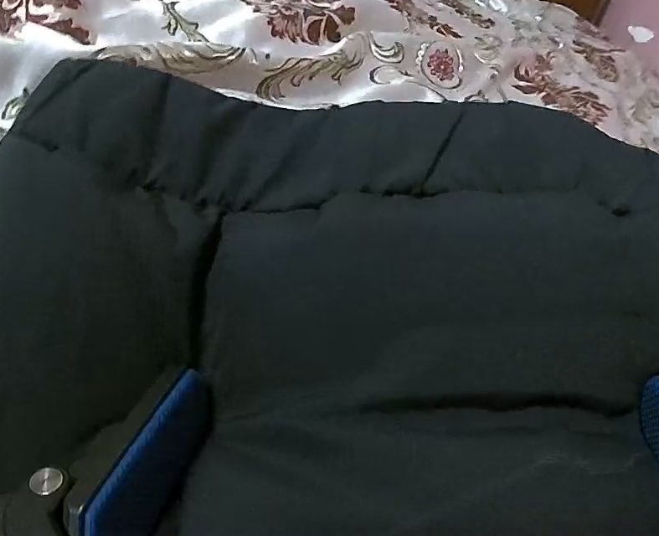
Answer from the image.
> Looking at this photo, what's the depth of the spot at (258, 29) (cm)?
38
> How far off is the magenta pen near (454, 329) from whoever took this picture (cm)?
Not found
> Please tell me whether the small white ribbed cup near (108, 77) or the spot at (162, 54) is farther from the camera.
No small white ribbed cup visible
> Please determine how far apart the spot at (410, 389) and the floral bedspread near (17, 44) are. In cm, please.
26
